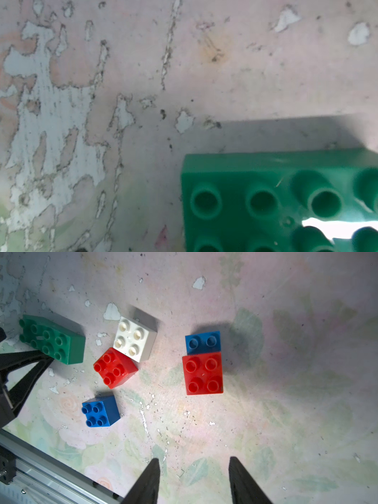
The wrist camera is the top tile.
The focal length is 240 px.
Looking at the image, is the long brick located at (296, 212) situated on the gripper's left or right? right
